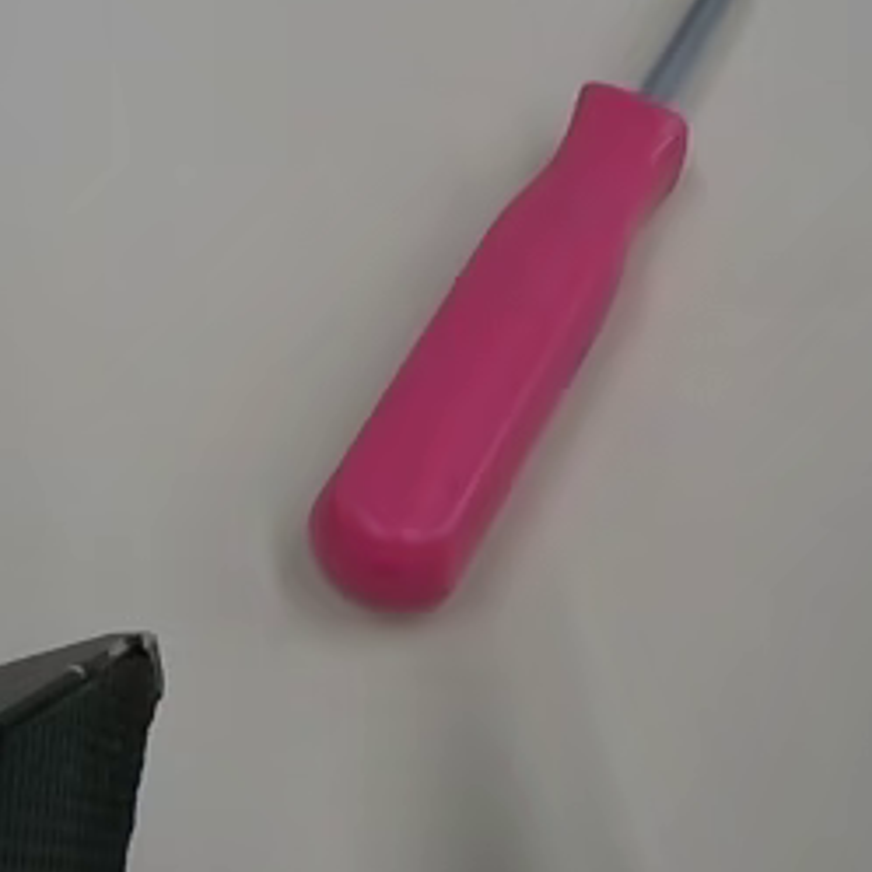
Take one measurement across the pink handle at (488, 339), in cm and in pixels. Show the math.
Actual span ≈ 2.0 cm
Edges: (439, 311), (566, 384)
Span in the image = √((566 − 439)² + (384 − 311)²) = 146 px
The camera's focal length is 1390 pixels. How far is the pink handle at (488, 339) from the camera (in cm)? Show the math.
Distance from the camera = focal length × actual span ÷ span in the image = 1390 × 2.0 ÷ 146 = 19.0 cm
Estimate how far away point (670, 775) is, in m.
0.174
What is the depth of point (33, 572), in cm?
18.8
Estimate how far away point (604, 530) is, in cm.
19.0
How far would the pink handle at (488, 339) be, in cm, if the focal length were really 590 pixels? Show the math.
Distance from the camera = focal length × actual span ÷ span in the image = 590 × 2.0 ÷ 146 = 8.1 cm
